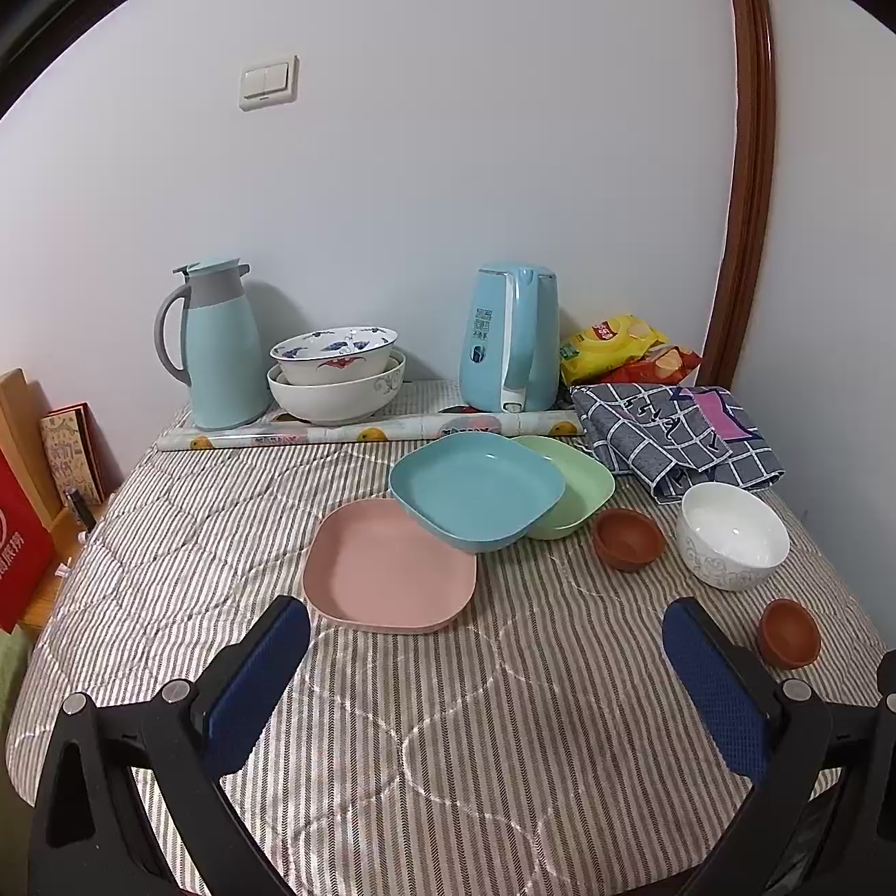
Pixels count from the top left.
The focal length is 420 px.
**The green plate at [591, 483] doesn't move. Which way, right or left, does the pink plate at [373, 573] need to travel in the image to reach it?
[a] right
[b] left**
a

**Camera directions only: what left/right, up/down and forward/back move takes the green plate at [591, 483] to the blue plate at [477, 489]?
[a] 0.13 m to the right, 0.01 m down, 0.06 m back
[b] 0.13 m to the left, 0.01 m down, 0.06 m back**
b

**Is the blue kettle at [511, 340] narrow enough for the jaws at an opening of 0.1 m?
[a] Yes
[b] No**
b

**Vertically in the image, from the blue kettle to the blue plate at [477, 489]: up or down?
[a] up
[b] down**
b

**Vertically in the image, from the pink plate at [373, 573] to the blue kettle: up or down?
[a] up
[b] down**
a

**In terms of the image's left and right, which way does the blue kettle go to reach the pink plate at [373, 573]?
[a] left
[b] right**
a

